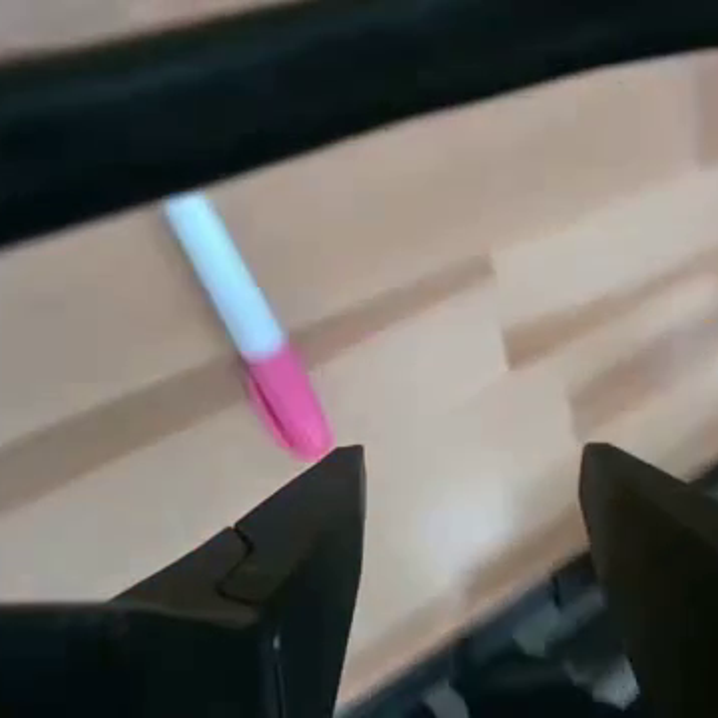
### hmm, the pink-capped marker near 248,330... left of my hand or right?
left

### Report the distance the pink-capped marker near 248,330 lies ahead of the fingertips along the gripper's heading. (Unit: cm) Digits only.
6.0

